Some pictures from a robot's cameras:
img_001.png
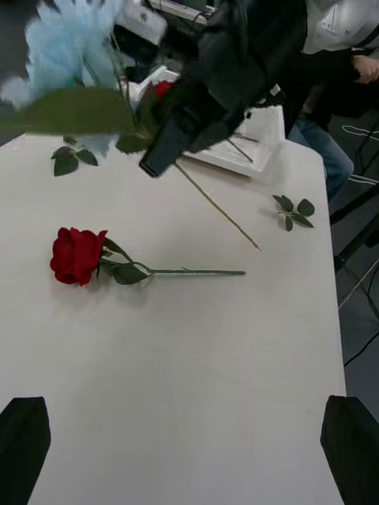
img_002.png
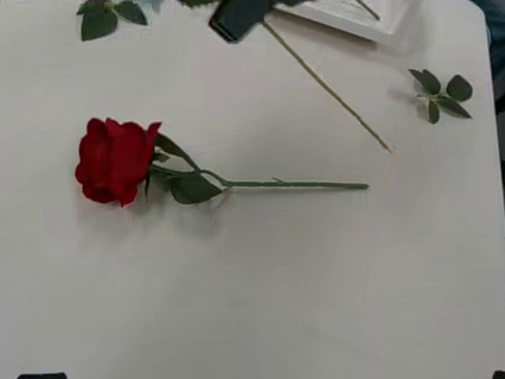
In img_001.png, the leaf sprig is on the right.
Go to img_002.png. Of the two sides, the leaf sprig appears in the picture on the right.
